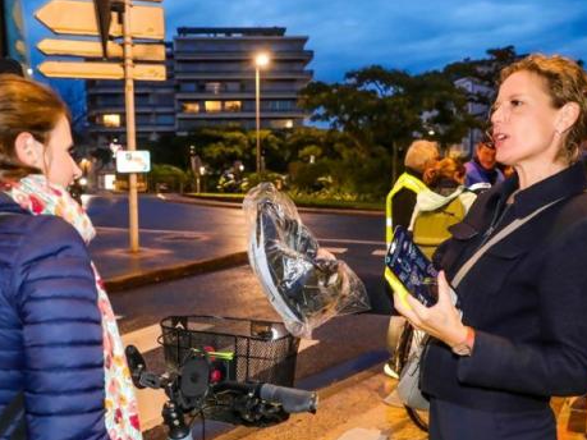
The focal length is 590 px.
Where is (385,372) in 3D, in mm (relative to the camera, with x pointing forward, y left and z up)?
(5272, -799, -1336)

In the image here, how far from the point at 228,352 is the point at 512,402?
936 millimetres

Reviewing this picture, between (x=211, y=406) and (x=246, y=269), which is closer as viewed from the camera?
(x=211, y=406)

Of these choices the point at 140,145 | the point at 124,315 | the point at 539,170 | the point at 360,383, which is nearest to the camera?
the point at 539,170

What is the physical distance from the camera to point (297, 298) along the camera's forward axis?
2.04 metres

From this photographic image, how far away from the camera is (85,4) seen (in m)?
8.30

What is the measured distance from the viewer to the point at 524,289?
1.74m

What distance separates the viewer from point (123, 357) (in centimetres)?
166

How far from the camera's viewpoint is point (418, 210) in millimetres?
4544

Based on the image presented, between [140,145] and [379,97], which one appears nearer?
[379,97]

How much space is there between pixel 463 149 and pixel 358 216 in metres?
44.2

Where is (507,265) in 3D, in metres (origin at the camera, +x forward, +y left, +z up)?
(1.78, -0.62, -0.13)

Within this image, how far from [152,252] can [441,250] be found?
937 cm

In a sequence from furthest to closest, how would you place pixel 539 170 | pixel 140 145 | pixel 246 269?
1. pixel 140 145
2. pixel 246 269
3. pixel 539 170

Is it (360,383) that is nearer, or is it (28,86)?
(28,86)

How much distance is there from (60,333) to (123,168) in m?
9.10

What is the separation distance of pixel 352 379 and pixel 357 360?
687mm

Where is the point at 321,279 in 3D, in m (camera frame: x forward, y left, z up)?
(2.08, -0.10, -0.21)

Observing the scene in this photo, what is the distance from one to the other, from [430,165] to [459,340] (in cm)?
382

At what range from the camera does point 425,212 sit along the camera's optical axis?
15.4 feet

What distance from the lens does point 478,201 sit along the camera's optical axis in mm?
2157

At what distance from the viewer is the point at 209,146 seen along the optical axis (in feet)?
163

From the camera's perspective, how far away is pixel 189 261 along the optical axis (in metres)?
10.1
